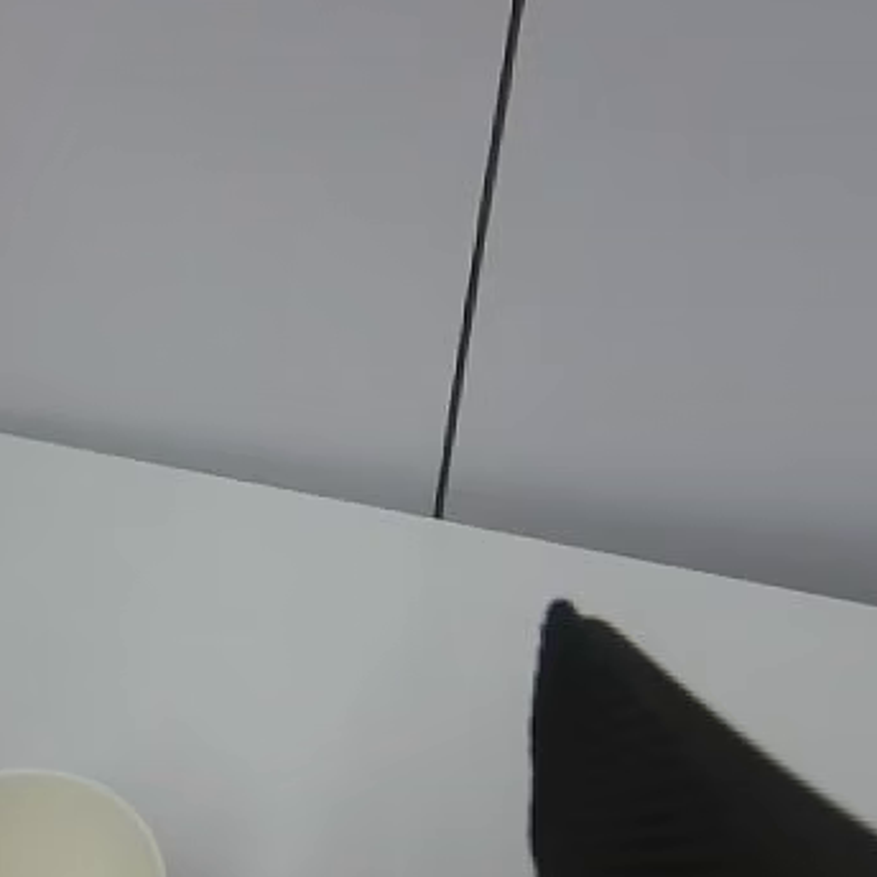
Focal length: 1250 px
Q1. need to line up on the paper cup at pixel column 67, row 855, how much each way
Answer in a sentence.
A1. You point straight at the paper cup at pixel column 67, row 855 after moving 50 millimeters to the left and 185 millimeters down.

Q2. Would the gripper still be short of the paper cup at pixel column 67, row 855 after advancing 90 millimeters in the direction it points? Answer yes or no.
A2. Yes.

